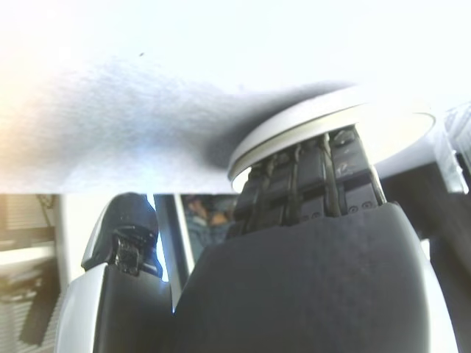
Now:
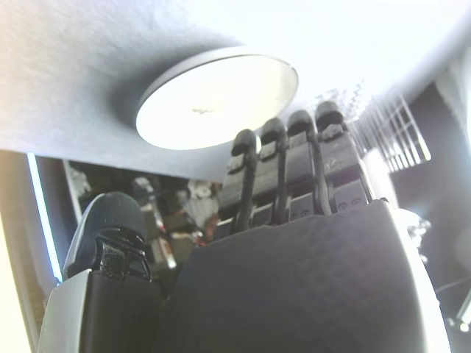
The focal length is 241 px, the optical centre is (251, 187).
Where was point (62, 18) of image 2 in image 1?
[150, 99]
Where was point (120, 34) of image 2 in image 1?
[210, 100]
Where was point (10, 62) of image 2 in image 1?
[112, 139]
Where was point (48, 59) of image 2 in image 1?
[144, 131]
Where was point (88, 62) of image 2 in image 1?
[181, 127]
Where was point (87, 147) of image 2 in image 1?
[186, 184]
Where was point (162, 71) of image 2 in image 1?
[255, 122]
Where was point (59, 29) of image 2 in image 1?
[150, 108]
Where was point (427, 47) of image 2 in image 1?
out of view
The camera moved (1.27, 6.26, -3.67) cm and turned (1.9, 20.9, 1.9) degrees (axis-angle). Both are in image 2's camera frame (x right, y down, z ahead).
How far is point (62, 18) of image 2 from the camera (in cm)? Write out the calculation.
In image 1: (150, 99)
Lens distortion: too large to triangulate
Depth ~ 14.9 cm
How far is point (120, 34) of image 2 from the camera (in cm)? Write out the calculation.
In image 1: (210, 100)
Lens distortion: small
With the camera's turn undone = (210, 100) rotated by (-1.9, -20.9, -1.9) degrees = (107, 100)
Shift in y = 100 - 34 = 66 px
Pixels from centre = 100 - 187 = -87 px
Depth = (focal length * move down - pixels from centre * move ahead) / shift = (241 * 6.26 - (-87) * (-3.67)) / 66 = (1508.66 - 319.29) / 66 = 1189.37 / 66 = 18.0 cm
